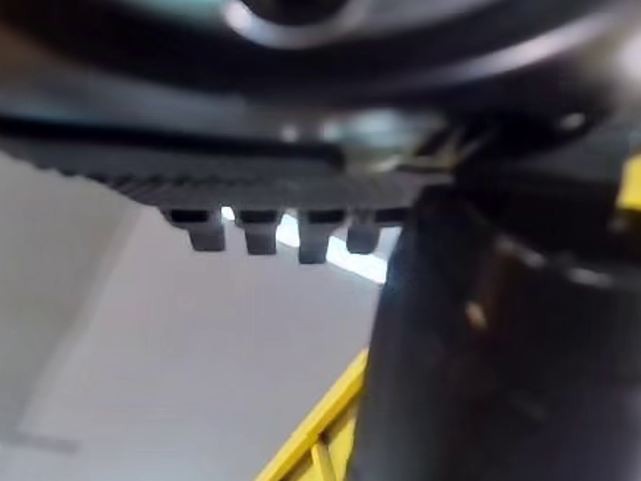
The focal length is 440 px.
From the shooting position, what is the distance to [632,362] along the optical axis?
4.3 cm

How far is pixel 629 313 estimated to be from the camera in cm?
4.3

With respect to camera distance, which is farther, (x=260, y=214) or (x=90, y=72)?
(x=260, y=214)

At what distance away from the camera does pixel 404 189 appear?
66mm

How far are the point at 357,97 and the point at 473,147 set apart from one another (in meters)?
0.02

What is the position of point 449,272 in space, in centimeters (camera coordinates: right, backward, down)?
(1.5, -5.2, 0.4)

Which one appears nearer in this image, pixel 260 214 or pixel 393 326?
pixel 393 326

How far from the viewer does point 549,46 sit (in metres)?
0.05

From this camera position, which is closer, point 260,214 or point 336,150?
point 336,150

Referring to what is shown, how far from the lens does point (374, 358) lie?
6.3 centimetres

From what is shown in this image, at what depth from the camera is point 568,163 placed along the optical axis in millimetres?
54

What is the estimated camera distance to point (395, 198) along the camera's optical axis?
0.07 metres

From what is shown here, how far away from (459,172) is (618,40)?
20 mm

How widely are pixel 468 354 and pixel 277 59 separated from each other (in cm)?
3.7

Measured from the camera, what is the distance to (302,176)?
0.06 m

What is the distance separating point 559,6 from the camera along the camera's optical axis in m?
0.04

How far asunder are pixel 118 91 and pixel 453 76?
0.04 metres

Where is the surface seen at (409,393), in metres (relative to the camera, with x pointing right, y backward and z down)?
(0.011, -0.054, 0.020)

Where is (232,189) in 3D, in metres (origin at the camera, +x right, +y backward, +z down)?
(-0.014, -0.072, -0.008)

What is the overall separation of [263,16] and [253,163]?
0.02 metres

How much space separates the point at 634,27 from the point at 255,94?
37 mm
